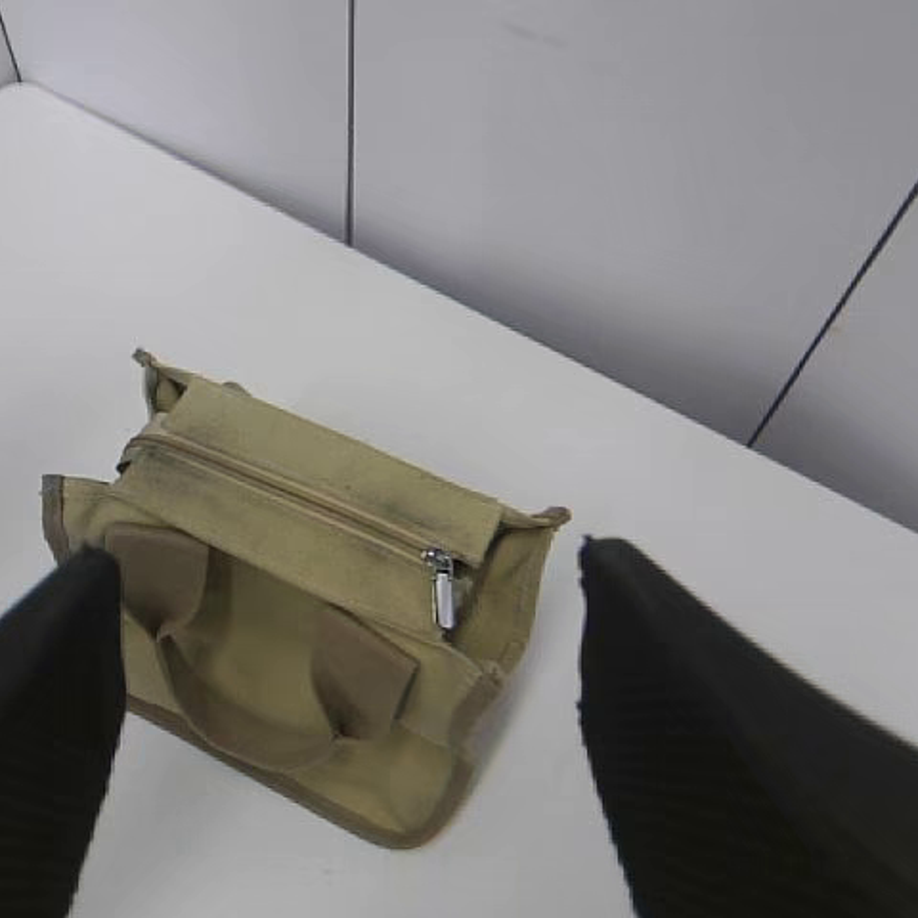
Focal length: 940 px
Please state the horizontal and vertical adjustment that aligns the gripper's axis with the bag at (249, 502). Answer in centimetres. Left by 4.6 cm; down by 14.9 cm
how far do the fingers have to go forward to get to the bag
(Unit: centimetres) 30.0 cm
